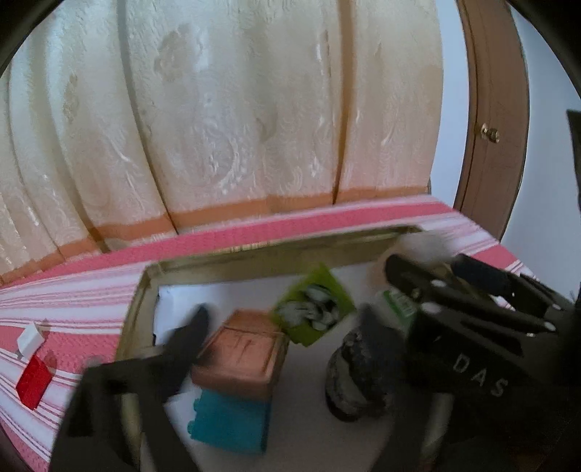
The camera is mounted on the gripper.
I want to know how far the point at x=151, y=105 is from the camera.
20.6 centimeters
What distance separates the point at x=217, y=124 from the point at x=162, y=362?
27.0 centimeters
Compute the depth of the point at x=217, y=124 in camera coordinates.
24.2 centimeters
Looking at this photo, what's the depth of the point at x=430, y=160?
36.6 centimeters
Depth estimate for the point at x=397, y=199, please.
40.0 centimeters
